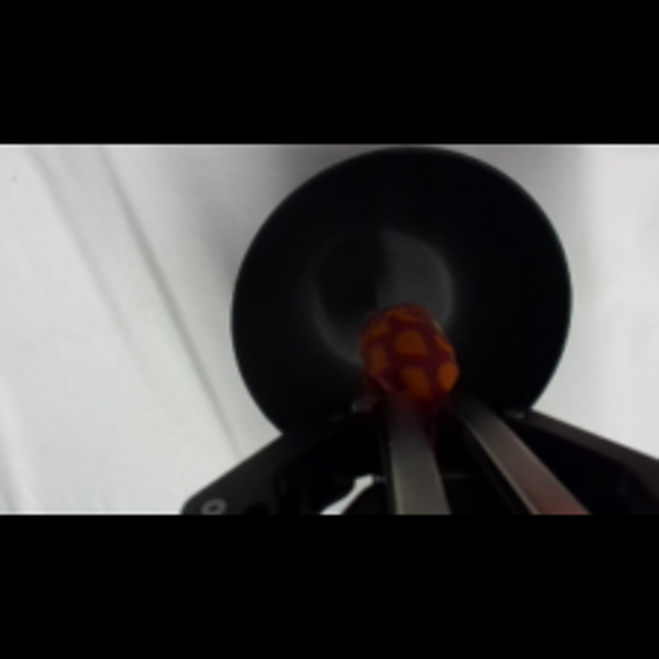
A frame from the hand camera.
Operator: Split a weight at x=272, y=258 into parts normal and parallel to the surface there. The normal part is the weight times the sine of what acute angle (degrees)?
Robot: 20
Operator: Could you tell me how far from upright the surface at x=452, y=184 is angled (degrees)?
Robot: 21
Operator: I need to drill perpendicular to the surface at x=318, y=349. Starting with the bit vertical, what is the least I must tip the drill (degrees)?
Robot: 34
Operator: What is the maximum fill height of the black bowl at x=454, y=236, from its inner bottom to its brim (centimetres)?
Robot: 6.1
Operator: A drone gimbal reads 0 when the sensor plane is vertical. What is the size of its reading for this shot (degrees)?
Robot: 74
